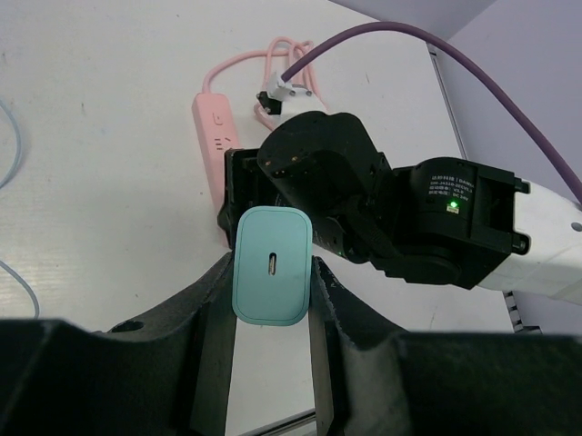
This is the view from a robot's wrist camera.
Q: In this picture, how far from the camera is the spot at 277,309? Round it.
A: Roughly 9 centimeters from the viewpoint.
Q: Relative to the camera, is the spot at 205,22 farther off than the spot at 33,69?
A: yep
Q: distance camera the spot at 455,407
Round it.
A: Close to 3 centimeters.
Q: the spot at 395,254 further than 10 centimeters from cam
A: yep
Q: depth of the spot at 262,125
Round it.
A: Somewhere near 52 centimeters.
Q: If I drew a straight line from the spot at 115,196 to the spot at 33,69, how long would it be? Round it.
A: I get 16 centimeters.
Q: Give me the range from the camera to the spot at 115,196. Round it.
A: 39 centimeters from the camera.
